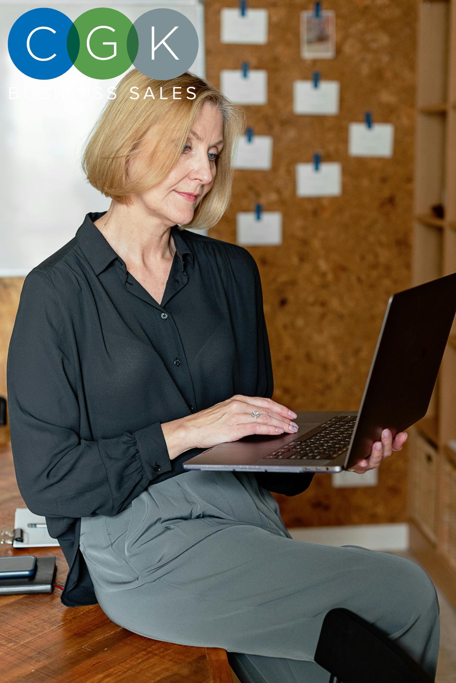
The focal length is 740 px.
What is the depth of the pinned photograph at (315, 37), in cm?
299.6
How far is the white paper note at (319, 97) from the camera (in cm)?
304.1
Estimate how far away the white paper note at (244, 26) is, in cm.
293.6
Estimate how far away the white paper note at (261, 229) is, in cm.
311.5
